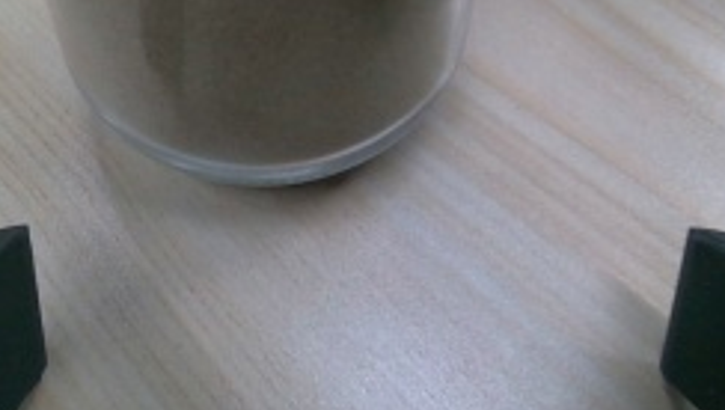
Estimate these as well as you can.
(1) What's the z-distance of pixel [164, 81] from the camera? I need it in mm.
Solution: About 119 mm from the camera.
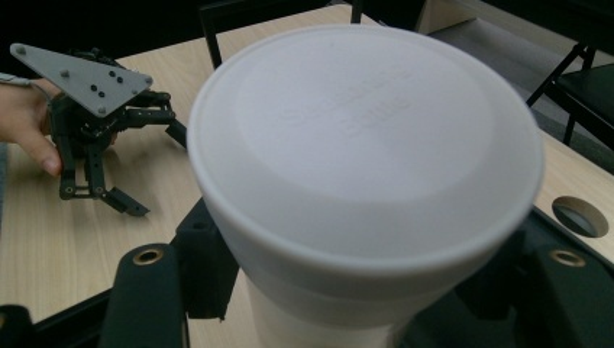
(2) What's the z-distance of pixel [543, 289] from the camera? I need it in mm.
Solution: About 60 mm from the camera.
